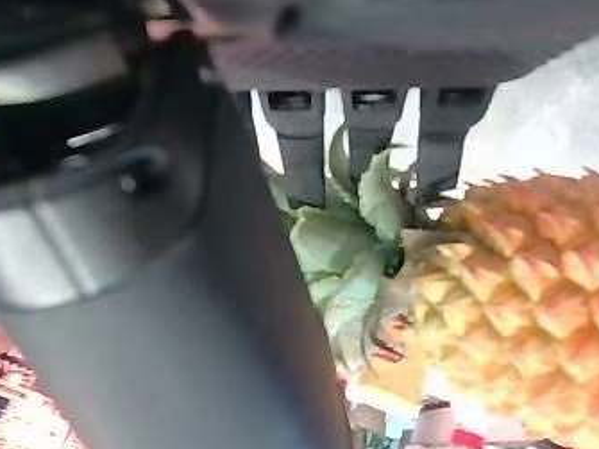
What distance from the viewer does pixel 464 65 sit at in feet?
0.27

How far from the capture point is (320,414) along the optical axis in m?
0.08

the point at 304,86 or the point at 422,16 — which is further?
the point at 304,86

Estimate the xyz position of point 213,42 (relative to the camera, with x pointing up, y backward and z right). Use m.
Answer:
(0.023, -0.069, -0.011)

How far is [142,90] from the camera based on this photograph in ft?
0.18

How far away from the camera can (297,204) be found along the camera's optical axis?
17.6 centimetres

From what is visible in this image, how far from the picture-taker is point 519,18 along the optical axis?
0.06m

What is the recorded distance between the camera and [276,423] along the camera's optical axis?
71 mm

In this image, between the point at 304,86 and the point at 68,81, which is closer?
the point at 68,81

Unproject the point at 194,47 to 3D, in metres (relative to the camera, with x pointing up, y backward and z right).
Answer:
(0.020, -0.062, -0.012)

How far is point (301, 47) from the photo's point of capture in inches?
2.91

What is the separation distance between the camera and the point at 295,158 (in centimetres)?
14.5

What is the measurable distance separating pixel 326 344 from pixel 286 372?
0.01 m

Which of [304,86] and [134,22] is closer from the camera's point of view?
[134,22]

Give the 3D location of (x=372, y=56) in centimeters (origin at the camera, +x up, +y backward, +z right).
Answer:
(2.4, -7.7, 1.0)

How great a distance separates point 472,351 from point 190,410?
0.13m

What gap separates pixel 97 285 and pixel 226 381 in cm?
2.0

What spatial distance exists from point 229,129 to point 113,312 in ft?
0.08

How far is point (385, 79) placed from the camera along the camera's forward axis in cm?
8.9

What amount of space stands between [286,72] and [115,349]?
5.1 cm
